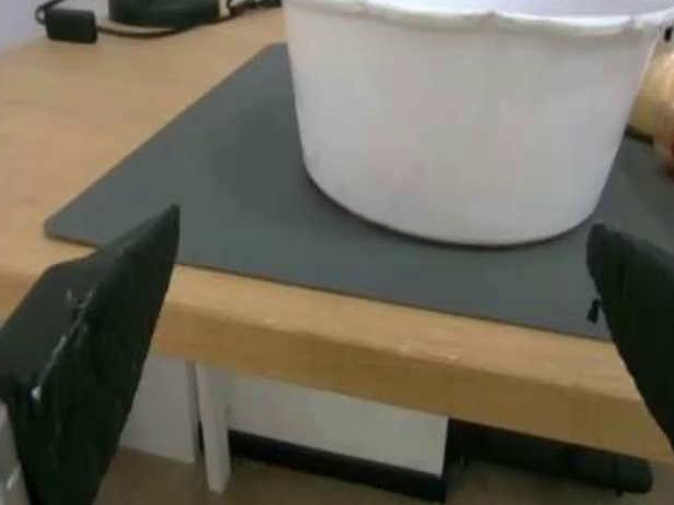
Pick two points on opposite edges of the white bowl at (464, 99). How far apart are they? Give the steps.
Real size: about 17.7 cm
Edge pixels: (294, 83), (627, 116)
Apparent size = sqrt((627 - 294)^2 + (116 - 83)^2) = 335 px
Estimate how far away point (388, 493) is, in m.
1.159
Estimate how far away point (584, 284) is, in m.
0.261
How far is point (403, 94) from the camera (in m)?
0.251
